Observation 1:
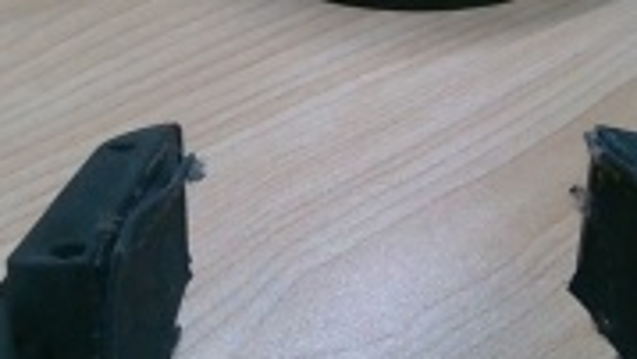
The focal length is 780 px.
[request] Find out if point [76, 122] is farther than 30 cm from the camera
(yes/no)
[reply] no
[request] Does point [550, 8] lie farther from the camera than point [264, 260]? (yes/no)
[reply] yes
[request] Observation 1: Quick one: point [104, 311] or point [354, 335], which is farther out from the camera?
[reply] Measured from the camera, the farther of point [354, 335] and point [104, 311] is point [354, 335].
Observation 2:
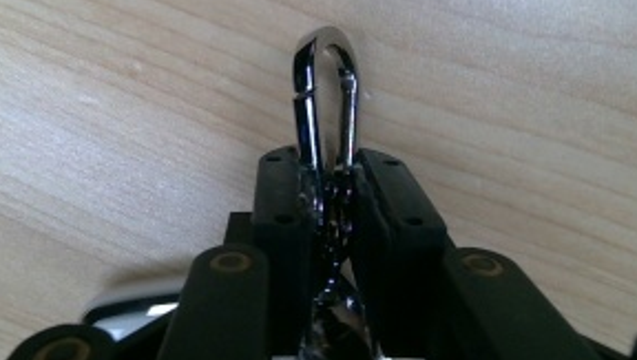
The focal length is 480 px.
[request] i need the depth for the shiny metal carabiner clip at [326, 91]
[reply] The estimated depth of the shiny metal carabiner clip at [326, 91] from the camera is 10.6 cm.
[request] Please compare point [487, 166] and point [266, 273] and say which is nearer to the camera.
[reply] Of point [487, 166] and point [266, 273], the one in front from the camera's view is point [266, 273].
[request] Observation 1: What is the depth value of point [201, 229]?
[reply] From where the picture was taken, point [201, 229] is about 17.3 cm away.
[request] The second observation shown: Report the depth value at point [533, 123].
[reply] The range from the camera to point [533, 123] is 11.2 cm.
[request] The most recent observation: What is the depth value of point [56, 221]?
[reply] Relative to the camera, point [56, 221] sits at a depth of 11.0 cm.
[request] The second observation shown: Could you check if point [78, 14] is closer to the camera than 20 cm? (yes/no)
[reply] yes
